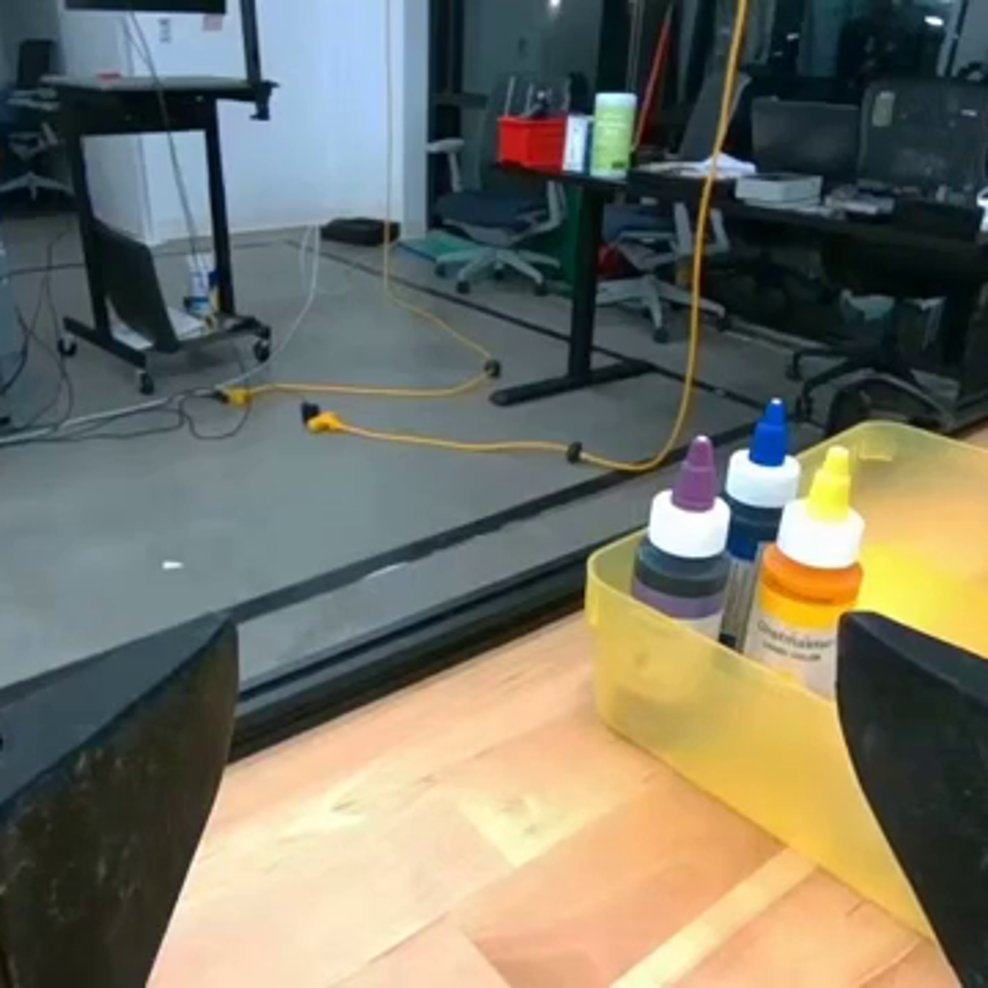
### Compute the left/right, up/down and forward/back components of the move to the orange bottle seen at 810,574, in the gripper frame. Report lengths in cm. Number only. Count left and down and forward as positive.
-10.9, 7.1, 18.0

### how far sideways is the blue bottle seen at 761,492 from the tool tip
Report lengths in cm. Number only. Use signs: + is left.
-10.5

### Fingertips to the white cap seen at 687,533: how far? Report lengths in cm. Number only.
21.1

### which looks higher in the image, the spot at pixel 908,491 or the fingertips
the spot at pixel 908,491

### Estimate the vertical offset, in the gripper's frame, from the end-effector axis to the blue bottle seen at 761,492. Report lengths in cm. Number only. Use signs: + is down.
5.8

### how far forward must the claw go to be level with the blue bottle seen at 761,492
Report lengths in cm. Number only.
22.8

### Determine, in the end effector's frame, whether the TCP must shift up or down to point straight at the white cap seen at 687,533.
down

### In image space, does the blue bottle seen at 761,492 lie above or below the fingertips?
above

